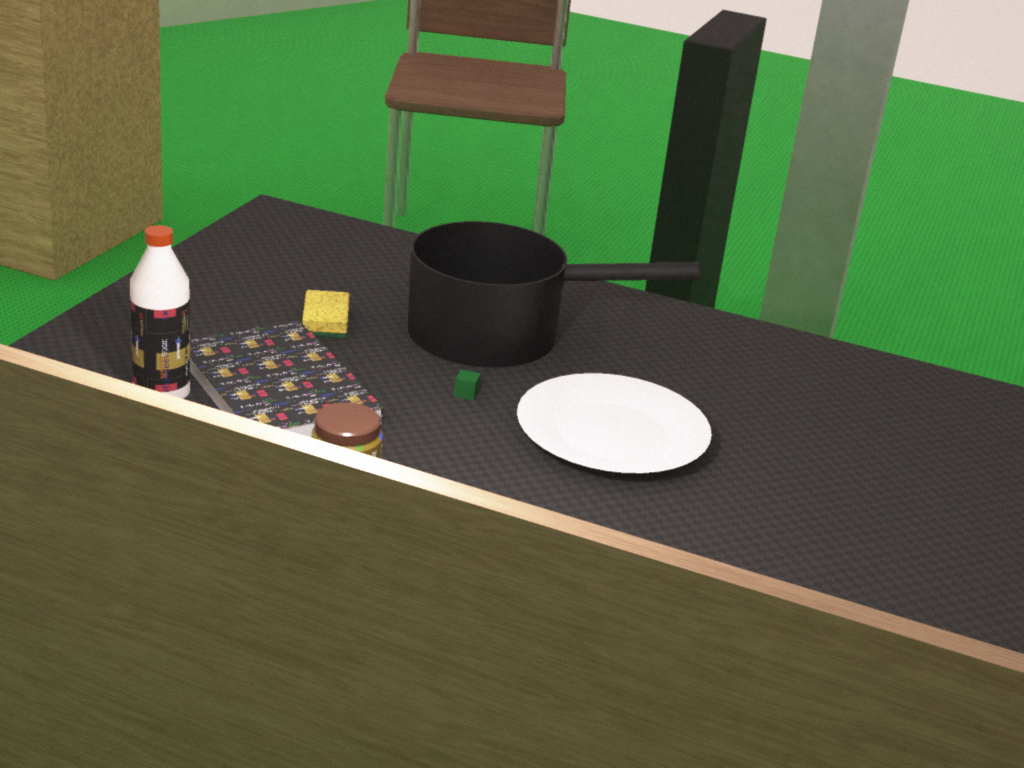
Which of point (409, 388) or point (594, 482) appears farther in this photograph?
point (409, 388)

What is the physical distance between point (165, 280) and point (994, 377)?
249.9 centimetres

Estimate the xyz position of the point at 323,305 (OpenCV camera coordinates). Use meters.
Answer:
(-0.243, -0.101, 1.901)

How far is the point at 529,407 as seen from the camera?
5.703 ft

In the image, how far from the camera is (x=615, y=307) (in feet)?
6.70

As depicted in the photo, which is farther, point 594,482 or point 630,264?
point 630,264

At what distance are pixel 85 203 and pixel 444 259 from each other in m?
1.88

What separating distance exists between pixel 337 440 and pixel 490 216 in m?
2.73

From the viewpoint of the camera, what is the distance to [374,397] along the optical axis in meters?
1.75

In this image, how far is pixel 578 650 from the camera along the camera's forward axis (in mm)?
1064

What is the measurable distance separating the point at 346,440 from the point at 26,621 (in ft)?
1.20

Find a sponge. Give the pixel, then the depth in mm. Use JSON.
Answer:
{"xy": [326, 313], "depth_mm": 1882}

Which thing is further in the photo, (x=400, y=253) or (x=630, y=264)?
(x=400, y=253)

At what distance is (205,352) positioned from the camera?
1.76m

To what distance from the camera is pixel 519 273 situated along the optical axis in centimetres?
198.5

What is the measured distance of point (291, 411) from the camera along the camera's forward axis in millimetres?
1662

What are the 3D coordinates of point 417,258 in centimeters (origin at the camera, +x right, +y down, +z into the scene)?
(-11.8, -15.6, 183.9)

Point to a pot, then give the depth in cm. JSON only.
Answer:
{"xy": [496, 310], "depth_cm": 181.0}

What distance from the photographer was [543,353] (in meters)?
1.89
